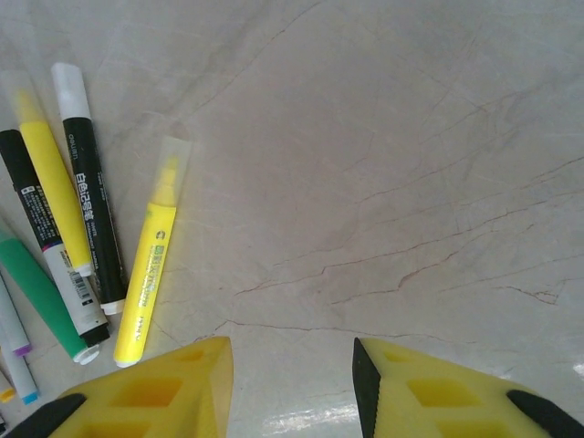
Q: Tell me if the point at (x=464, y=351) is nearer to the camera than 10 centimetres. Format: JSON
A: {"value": false}
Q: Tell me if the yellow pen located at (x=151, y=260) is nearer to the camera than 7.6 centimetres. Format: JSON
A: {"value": false}
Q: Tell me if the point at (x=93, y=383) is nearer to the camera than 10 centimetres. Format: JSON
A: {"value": true}
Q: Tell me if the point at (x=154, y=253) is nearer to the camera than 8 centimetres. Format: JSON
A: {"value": false}
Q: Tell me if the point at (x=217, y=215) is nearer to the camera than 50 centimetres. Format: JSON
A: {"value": true}
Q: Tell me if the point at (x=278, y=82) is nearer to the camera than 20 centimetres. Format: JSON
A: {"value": true}
